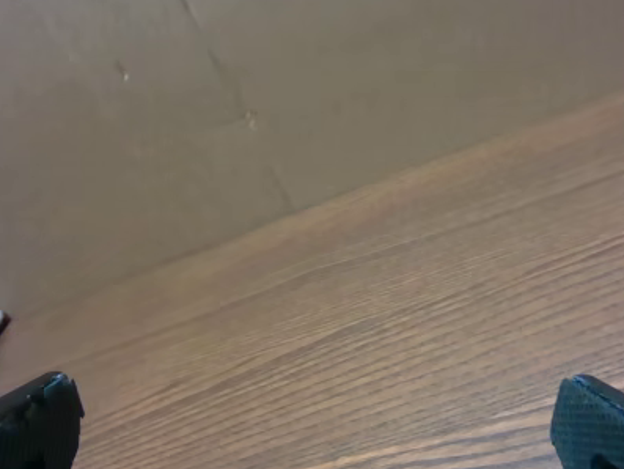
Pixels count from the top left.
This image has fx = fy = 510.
Query: How far apart are point (343, 59) and point (411, 323) in real space, point to point? Answer in inches. Roughly is fine.
Result: Roughly 12 inches.
Query: Where along the depth axis is point (411, 323), counting from the camera? Answer in inches. Roughly is fine.
Result: Roughly 15 inches.
Query: What depth would a depth sensor at the camera report for point (274, 77)? Answer in inches. Roughly is fine.
Result: Roughly 22 inches.
Query: what is distance of point (343, 59) to the camera
Answer in inches. Roughly is fine.
Result: Roughly 22 inches.
